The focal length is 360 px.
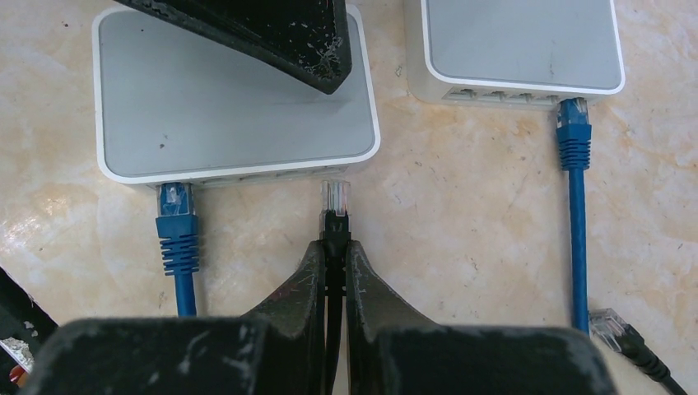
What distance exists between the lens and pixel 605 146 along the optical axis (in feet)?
0.620

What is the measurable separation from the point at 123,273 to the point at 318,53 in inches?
4.40

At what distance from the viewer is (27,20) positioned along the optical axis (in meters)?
0.147

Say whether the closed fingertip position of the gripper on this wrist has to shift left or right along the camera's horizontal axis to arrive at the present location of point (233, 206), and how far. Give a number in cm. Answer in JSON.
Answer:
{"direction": "left", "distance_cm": 4.5}

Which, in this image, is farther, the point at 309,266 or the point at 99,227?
the point at 99,227

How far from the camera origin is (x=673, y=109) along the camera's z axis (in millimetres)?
202

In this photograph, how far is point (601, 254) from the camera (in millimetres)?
178

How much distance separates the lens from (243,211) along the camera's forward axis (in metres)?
0.150

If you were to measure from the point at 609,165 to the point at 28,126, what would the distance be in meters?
0.271

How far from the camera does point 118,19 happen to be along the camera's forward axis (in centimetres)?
13.1

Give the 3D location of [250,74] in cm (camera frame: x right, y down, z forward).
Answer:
(-3.8, -4.9, 13.7)

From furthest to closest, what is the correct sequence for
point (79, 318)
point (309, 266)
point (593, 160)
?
point (593, 160) → point (79, 318) → point (309, 266)

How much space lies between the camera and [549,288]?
0.556 feet

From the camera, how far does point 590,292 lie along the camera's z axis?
0.568 ft

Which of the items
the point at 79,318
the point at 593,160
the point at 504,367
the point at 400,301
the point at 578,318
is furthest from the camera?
the point at 593,160

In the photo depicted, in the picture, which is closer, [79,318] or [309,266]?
[309,266]

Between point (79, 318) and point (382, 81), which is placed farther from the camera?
point (382, 81)

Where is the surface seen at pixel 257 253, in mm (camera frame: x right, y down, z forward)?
(-38, 22, 148)

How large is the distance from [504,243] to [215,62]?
5.88 inches

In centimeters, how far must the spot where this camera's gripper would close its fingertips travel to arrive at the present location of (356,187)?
3.0

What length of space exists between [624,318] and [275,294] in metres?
0.179

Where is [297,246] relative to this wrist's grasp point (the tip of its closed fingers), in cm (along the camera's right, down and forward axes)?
(-1.8, -0.1, 0.3)

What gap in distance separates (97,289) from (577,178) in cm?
21.4

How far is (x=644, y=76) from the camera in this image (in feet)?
0.661

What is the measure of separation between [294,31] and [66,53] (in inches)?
4.51

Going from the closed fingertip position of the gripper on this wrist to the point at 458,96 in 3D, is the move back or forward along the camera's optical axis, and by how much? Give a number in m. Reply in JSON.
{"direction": "forward", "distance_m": 0.020}

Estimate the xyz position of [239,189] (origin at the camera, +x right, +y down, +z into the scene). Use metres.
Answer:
(-0.047, -0.004, 0.151)
